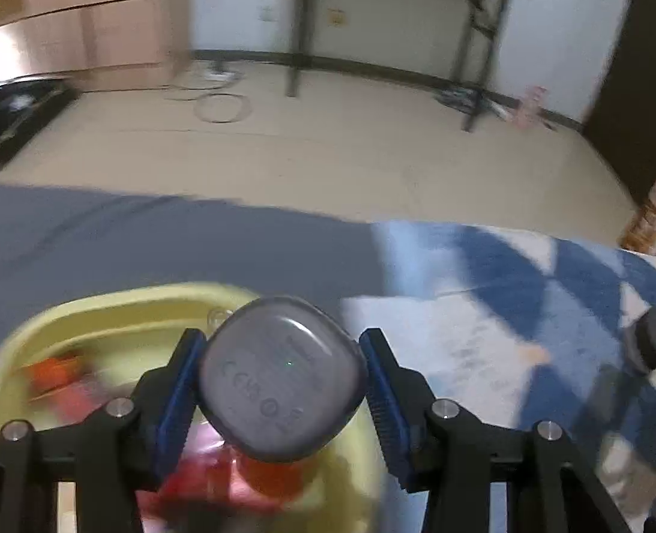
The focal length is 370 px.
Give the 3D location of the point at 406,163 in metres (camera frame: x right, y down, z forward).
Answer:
(0.301, -0.378, 1.316)

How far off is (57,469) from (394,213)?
1.128m

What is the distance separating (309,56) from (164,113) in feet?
2.870

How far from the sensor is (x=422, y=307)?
0.310 metres

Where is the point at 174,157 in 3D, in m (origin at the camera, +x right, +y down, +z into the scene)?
(-0.514, -0.367, 1.121)

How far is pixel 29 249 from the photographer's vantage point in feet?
0.887

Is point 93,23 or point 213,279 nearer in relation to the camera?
point 213,279

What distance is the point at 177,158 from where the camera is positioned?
1120 mm

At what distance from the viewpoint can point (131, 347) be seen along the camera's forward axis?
9.17 inches

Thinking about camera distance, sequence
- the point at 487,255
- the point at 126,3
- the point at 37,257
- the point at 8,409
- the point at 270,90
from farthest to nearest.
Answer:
the point at 270,90 > the point at 126,3 > the point at 487,255 > the point at 37,257 > the point at 8,409

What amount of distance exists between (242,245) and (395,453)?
0.275 metres

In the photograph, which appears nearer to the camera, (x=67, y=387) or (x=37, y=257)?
(x=67, y=387)

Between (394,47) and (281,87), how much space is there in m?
0.691

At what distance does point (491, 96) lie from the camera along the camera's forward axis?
6.051ft

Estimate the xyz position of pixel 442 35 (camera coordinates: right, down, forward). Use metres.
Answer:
(0.656, -1.207, 1.618)

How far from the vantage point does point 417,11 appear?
1.522 meters

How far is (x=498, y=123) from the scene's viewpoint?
169.9cm

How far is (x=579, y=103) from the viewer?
181.1cm

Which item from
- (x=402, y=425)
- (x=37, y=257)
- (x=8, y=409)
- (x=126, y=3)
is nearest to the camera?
(x=402, y=425)

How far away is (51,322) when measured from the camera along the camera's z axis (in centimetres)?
20.9

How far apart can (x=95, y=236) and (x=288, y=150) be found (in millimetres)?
1018

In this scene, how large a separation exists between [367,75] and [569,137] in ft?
4.410

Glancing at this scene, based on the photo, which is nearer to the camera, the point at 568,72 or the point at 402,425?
the point at 402,425
